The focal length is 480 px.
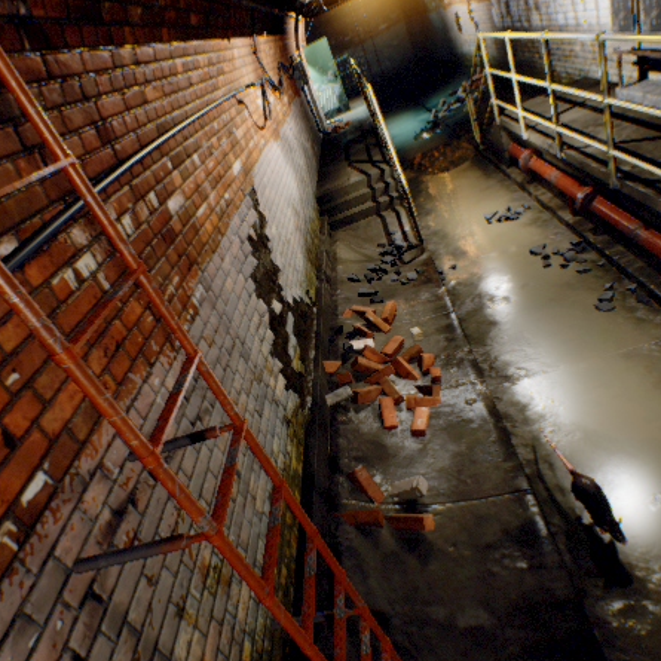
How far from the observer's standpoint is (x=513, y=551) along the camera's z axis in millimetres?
2991

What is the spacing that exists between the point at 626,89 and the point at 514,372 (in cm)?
427

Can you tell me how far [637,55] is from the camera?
5643 mm

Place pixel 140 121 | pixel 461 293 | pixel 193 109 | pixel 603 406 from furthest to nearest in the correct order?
1. pixel 461 293
2. pixel 603 406
3. pixel 193 109
4. pixel 140 121

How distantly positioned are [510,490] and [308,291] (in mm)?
2975

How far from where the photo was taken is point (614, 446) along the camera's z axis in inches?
137

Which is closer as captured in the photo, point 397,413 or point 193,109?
point 193,109

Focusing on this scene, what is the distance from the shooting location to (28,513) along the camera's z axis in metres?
1.24

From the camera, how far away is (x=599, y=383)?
3996 mm

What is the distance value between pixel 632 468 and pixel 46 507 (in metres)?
3.50

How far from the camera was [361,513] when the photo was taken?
10.6 feet

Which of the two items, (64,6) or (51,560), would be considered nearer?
(51,560)

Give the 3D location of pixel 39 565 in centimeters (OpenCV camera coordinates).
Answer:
(-78, 63, 123)

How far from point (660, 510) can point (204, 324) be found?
300 centimetres

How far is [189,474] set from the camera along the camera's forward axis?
204 cm

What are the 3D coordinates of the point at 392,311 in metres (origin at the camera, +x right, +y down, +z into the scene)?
(0.72, -0.22, 5.60)

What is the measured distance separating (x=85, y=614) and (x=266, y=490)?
57.8 inches

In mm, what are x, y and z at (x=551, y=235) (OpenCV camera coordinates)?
(2794, -1198, 6207)

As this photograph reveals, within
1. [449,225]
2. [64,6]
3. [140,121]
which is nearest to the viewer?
[64,6]

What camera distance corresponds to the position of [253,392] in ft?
9.88

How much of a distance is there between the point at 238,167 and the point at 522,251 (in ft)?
12.4

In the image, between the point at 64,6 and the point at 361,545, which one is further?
the point at 361,545

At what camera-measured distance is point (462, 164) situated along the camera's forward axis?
9.80 metres
